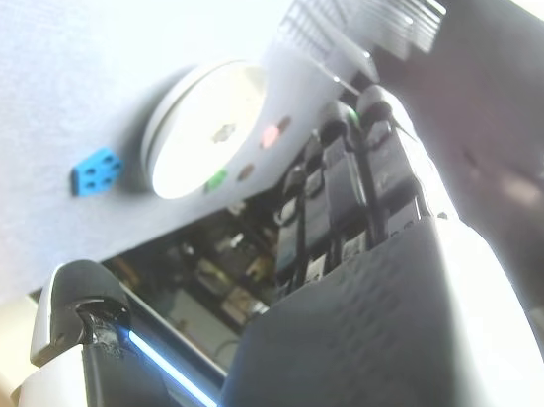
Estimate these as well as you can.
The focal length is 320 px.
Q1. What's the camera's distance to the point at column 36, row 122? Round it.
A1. 25 centimetres

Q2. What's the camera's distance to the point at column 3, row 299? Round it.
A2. 33 centimetres

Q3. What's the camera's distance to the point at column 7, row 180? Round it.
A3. 26 centimetres

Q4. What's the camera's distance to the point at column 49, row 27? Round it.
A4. 22 centimetres

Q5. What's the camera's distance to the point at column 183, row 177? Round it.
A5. 43 centimetres

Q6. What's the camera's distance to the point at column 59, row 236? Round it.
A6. 34 centimetres

